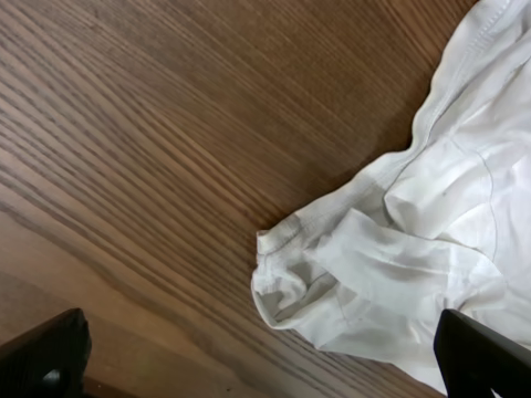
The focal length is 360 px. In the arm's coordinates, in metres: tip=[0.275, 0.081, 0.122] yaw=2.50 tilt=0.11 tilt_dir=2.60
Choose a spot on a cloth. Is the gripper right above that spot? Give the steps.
Cloth: at (467, 227)
Spot straight below the gripper: (241, 158)
Error right in the picture ≈ 0.151 m
Error up in the picture ≈ -0.047 m
Picture right, in the arm's axes = (cos(yaw), sin(yaw)) = (cos(2.50), sin(2.50)) = (-0.801, 0.598)
Picture up, in the arm's axes = (-sin(yaw), cos(yaw)) = (-0.598, -0.801)
Move = error right × picture right + error up × picture up = 0.151 × (-0.801, 0.598) + (-0.047) × (-0.598, -0.801) = (-0.093, 0.128) m
Goal = tip + move = (0.275, 0.081) + (-0.093, 0.128) = (0.182, 0.209) m
Length of the move = √((-0.093)² + 0.128²) = 0.158 m
Lined up (within 0.02 m)? 0.158 ≥ 0.02, so no
